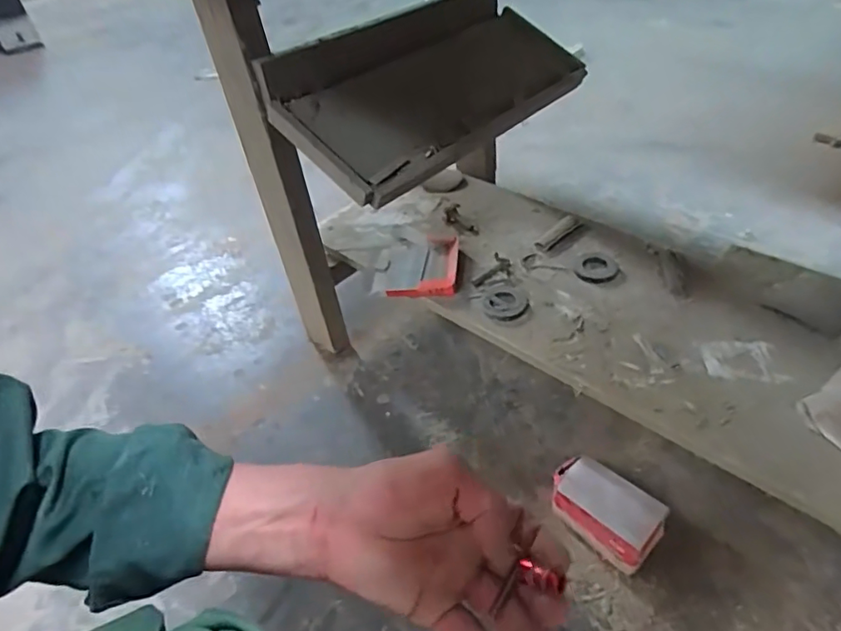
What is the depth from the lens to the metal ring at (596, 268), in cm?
81.2
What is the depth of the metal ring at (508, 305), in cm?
77.5
